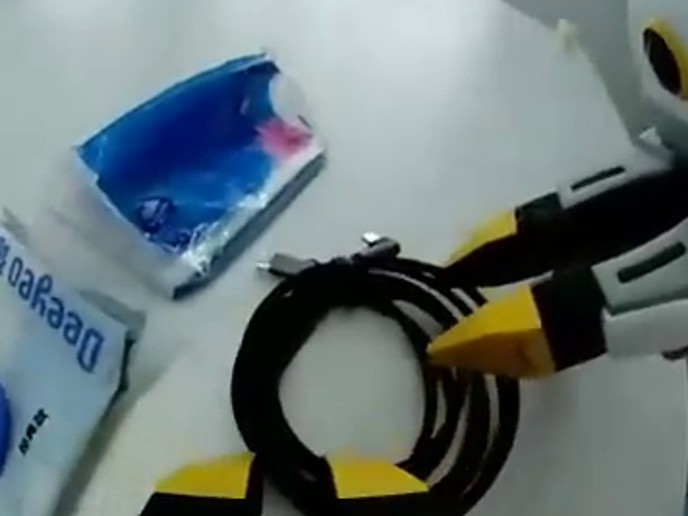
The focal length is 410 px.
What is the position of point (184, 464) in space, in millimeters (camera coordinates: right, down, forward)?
(-52, 70, 117)

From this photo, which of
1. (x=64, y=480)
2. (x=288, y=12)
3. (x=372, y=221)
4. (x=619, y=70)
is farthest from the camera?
(x=619, y=70)

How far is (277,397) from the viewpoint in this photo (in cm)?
13.7

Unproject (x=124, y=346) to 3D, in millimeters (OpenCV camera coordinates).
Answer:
(-73, 30, 122)

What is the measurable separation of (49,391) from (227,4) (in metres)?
0.42

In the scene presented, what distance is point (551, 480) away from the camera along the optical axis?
144mm

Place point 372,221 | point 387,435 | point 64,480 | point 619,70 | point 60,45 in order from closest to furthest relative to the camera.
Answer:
point 64,480
point 387,435
point 372,221
point 60,45
point 619,70

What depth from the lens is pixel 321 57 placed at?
1.067ft

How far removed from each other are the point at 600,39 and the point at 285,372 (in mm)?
1955

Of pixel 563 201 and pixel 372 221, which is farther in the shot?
pixel 372 221

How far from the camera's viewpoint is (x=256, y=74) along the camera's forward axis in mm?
203

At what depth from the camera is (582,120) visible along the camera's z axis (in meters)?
0.42

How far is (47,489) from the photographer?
0.290ft

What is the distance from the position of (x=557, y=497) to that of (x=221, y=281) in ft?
0.58

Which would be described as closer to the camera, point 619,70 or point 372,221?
point 372,221

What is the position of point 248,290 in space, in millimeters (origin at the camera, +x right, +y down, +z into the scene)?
(-39, 14, 166)

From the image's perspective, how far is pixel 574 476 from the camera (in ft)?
0.48

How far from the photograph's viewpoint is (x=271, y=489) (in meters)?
0.12

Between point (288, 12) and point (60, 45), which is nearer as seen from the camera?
point (60, 45)

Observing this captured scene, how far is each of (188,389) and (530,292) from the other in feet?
0.40

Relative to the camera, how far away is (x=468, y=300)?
0.18 meters

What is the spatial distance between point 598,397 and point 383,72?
0.979 feet

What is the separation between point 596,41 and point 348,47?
1.69 m
